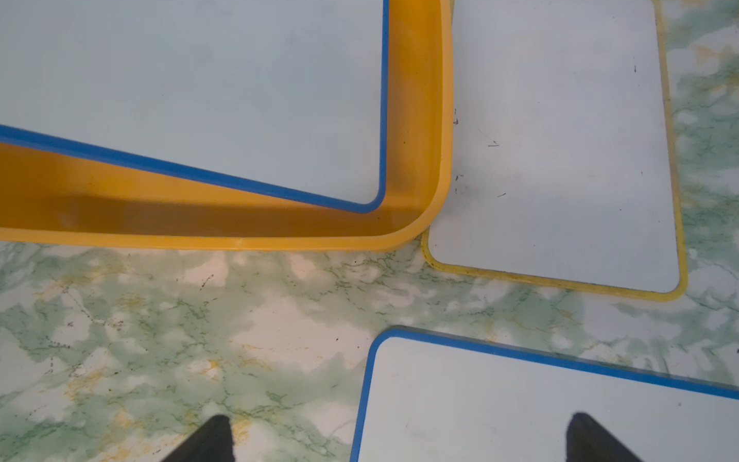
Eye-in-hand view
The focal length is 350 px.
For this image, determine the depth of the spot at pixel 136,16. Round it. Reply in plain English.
The z-distance from the camera to the spot at pixel 136,16 is 8 inches.
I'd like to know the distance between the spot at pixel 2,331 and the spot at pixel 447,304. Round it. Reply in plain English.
A string stretched from the spot at pixel 2,331 to the spot at pixel 447,304 would measure 14 inches.
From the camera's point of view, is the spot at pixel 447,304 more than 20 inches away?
No
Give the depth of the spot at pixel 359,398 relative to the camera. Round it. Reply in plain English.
The spot at pixel 359,398 has a depth from the camera of 10 inches.
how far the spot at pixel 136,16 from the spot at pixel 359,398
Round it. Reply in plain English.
Taking depth into account, the spot at pixel 136,16 and the spot at pixel 359,398 are 11 inches apart.
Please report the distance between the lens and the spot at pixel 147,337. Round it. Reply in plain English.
The spot at pixel 147,337 appears at a camera distance of 11 inches.
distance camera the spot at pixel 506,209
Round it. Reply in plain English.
The range from the camera to the spot at pixel 506,209 is 12 inches.
